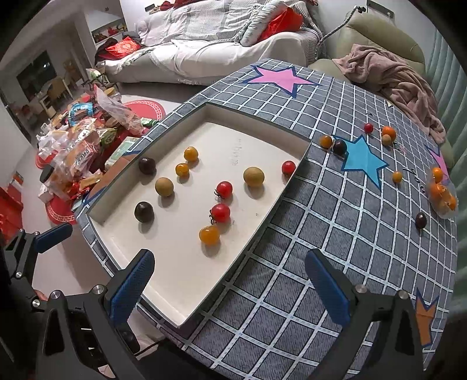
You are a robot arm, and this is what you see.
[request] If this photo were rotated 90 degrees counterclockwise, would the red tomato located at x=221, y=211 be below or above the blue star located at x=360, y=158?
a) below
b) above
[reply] a
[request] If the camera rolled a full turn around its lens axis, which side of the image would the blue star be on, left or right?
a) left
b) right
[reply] b
